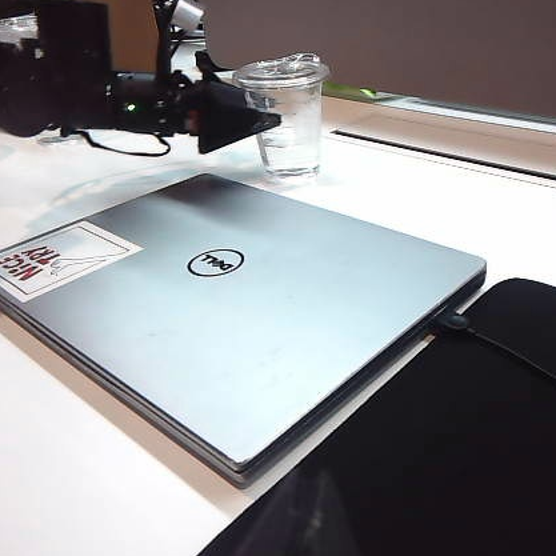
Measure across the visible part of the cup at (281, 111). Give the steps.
Physical size ~ 11.8 cm
Opposite edges: (281, 58), (281, 178)
Size in pixels = 178 - 58 = 120 px
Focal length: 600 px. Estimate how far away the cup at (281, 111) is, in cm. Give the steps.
Depth = focal length * physical size / size in pixels = 600 * 11.8 / 120 = 59.0 cm
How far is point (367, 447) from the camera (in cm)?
29.1
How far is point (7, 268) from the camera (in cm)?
44.8
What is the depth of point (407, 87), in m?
0.819
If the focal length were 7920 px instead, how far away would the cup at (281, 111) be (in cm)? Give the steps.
Depth = focal length * physical size / size in pixels = 7920 * 11.8 / 120 = 778.8 cm
